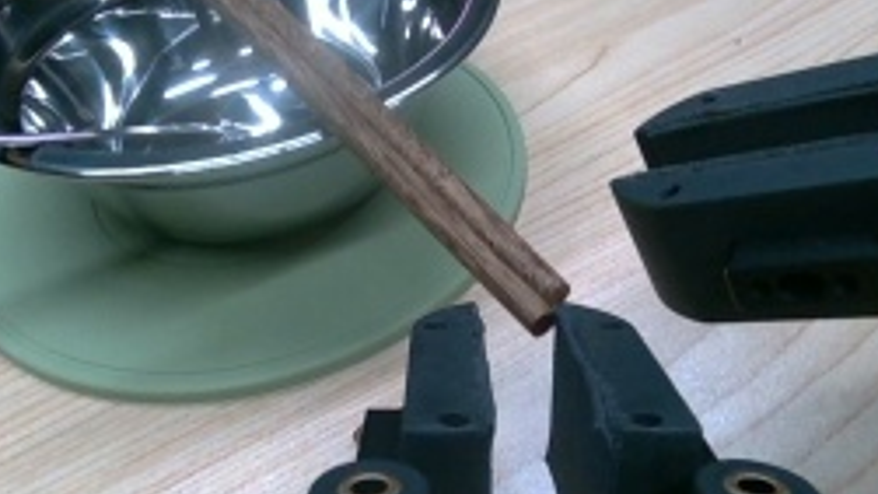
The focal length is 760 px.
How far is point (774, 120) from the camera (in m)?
0.110
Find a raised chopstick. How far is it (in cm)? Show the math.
Pixel: (369, 106)
Edges: (327, 127), (366, 88)
Span in the image = √((366 - 327)² + (127 - 88)²) = 55 px
Real span ≈ 1.0 cm
Distance = focal length × real span / span in the image = 760 × 1.0 / 55 = 13.8 cm
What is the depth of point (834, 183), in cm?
9.1
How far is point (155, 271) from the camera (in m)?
0.192
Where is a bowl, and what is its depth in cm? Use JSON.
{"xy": [229, 197], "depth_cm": 16.7}
